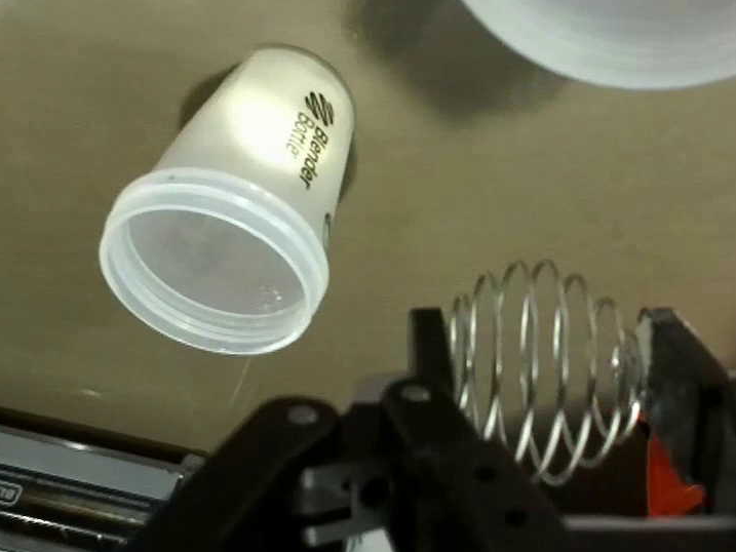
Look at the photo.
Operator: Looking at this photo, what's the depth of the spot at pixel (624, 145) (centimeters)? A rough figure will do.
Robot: Estimated at 38 cm.
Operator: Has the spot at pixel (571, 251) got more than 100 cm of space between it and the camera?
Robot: No.
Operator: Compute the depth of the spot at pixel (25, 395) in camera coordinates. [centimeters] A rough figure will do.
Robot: Somewhere near 67 cm.
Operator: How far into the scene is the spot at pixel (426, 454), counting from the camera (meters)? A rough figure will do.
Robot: Roughly 0.10 m.
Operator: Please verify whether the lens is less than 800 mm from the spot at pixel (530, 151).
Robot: Yes.
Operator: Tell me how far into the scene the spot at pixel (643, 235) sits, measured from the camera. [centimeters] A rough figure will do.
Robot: Roughly 42 cm from the viewpoint.
